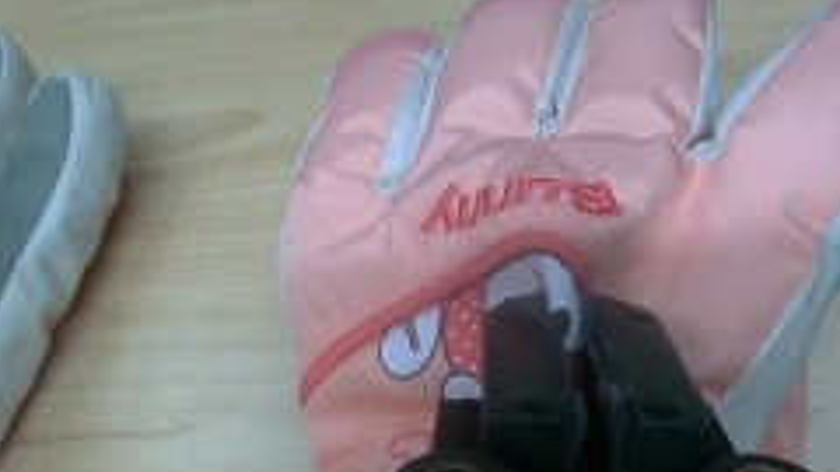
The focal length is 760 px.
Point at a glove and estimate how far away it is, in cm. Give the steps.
Location: (533, 159)
Endpoints: (283, 272), (828, 301)
Size in the image = √((828 - 283)² + (301 - 272)²) = 546 px
Physical size ≈ 9.6 cm
Distance from the camera = focal length · physical size / size in the image = 760 · 9.6 / 546 = 13.4 cm
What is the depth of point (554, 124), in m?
0.148
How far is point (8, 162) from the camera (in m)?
0.175
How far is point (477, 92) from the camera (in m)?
0.151
